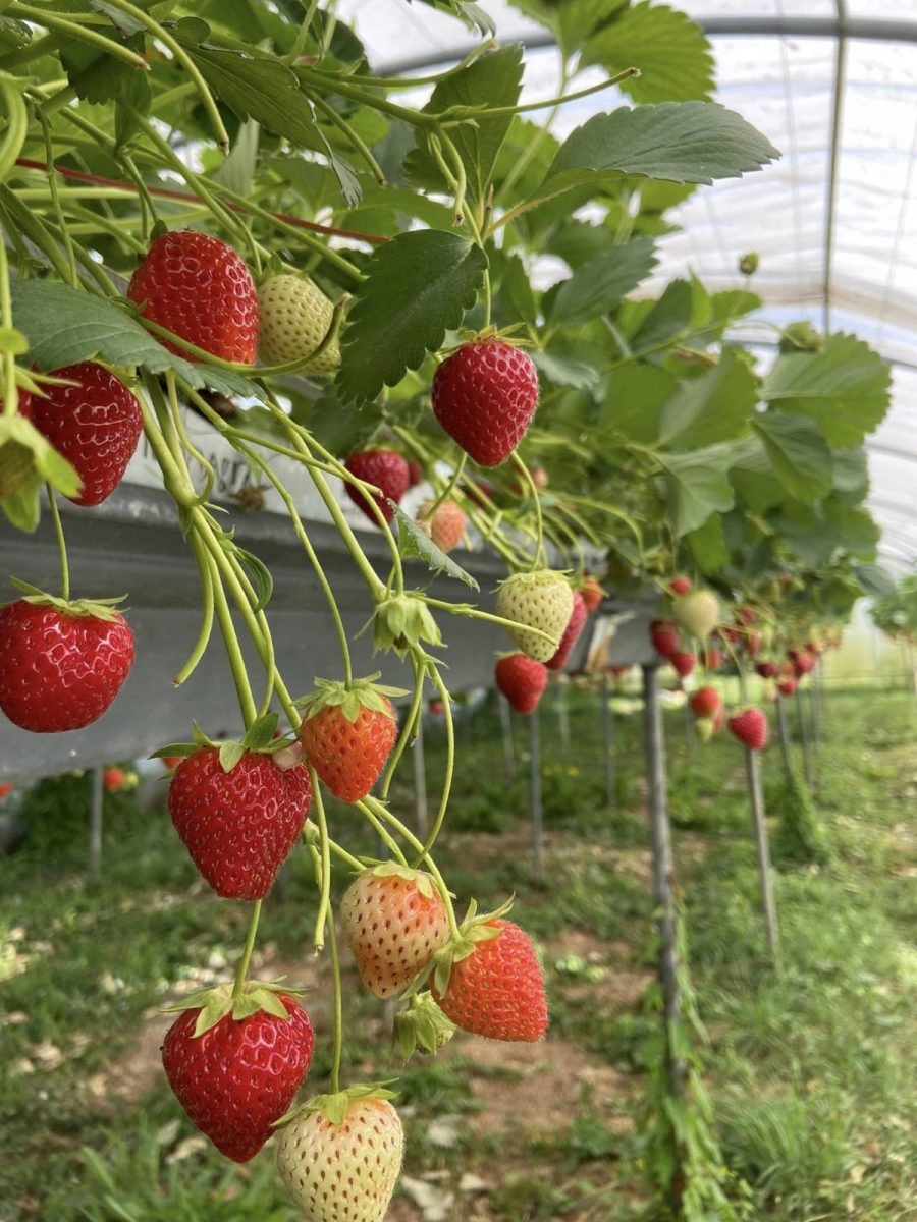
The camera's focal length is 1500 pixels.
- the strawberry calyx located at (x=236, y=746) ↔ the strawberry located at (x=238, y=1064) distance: 8.5 centimetres
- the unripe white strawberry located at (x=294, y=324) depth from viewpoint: 44.0 centimetres
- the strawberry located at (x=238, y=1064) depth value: 39.6 centimetres
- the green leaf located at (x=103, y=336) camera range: 31.5 centimetres
